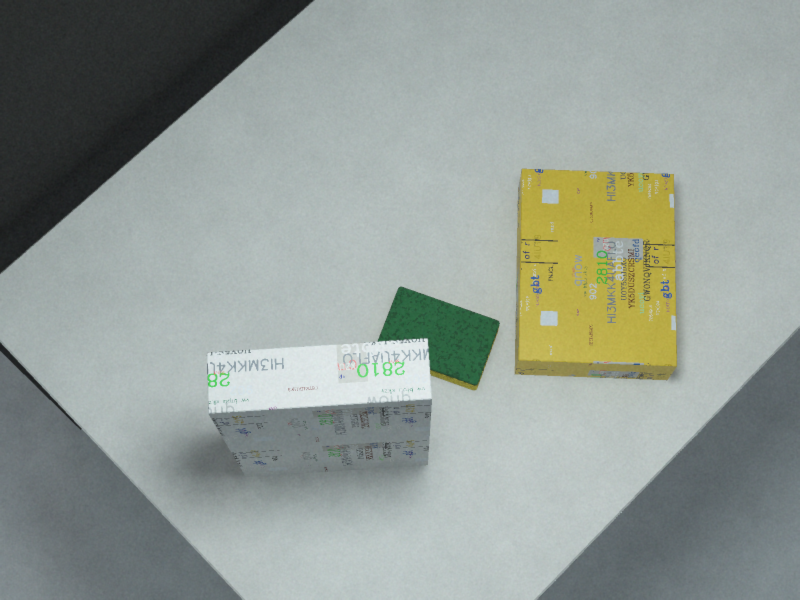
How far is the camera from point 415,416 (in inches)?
50.96

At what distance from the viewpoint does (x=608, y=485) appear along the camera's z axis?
4.959 ft

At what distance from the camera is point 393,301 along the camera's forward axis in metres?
1.542

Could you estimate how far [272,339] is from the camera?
156.1cm

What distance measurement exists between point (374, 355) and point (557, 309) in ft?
1.054

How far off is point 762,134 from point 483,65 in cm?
32.2

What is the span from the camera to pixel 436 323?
1534 mm

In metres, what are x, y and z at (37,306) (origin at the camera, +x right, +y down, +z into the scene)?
(-0.392, 0.007, 1.573)

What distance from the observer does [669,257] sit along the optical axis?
1.522 metres

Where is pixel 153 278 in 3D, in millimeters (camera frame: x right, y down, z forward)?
(-268, -23, 1582)

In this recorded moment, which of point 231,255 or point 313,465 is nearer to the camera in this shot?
point 313,465

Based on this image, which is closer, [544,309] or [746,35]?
[544,309]

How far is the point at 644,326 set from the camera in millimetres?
1500

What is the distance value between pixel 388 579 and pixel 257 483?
0.553ft

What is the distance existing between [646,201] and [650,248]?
53 millimetres

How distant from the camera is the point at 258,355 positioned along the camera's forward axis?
1.246m
